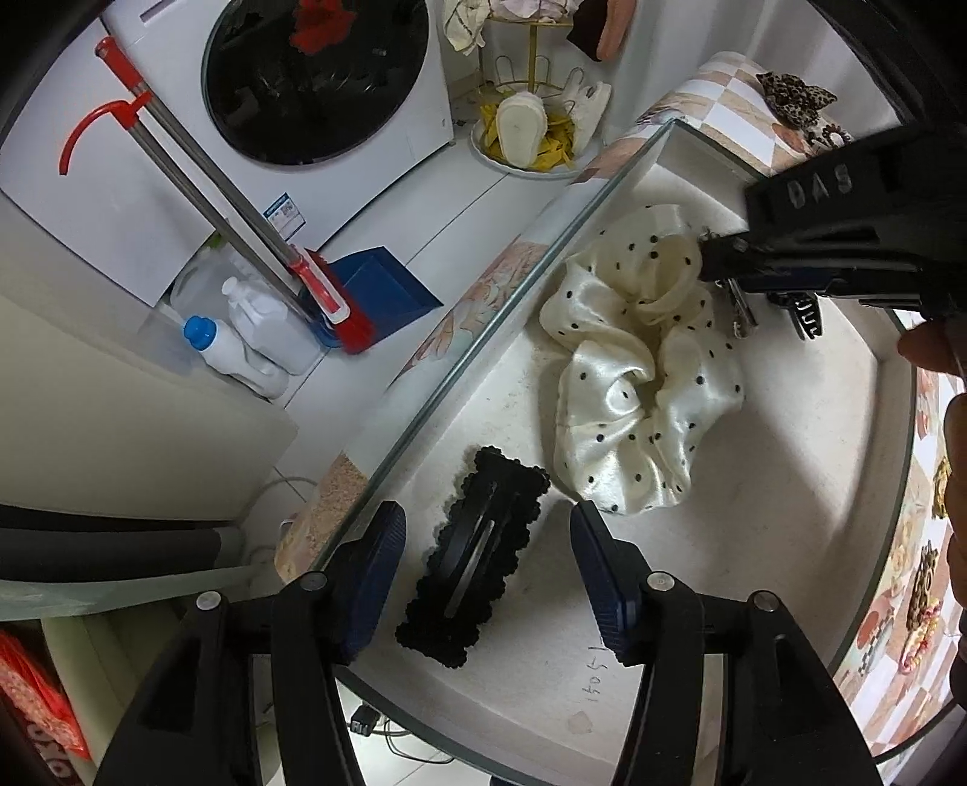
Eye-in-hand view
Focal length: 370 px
Operator: If this image were projected onto a see-through screen, is the tray near (790, 508) on the left or right for viewers on the projector's side?
Robot: right
Operator: If the camera swivels sideways, in which direction, left or right, is the tray near (790, 508) lost before it is ever centred?
Robot: left
